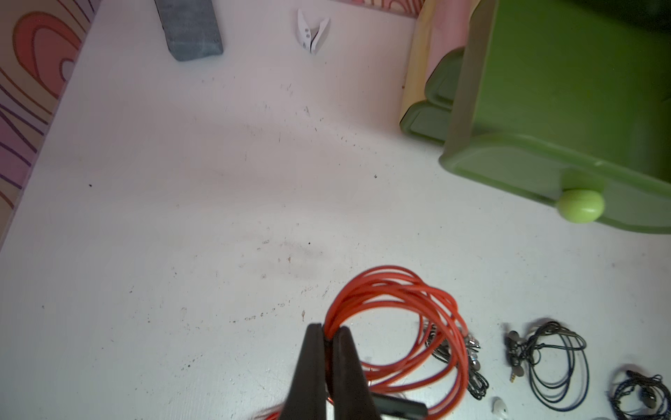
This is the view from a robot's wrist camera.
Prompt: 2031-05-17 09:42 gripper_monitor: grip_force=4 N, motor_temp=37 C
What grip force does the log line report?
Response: The log line reports a grip force of 4 N.

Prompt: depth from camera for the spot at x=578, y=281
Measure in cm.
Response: 34.0cm

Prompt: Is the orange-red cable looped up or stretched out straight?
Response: It is looped up.

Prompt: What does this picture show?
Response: A black gripper is at a bundle of orange-red cable over a white tabletop, with dark tangled cords and a green drawer unit to the right.

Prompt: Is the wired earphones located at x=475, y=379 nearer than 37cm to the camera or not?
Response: Yes

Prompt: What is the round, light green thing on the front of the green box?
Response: It is a drawer knob.

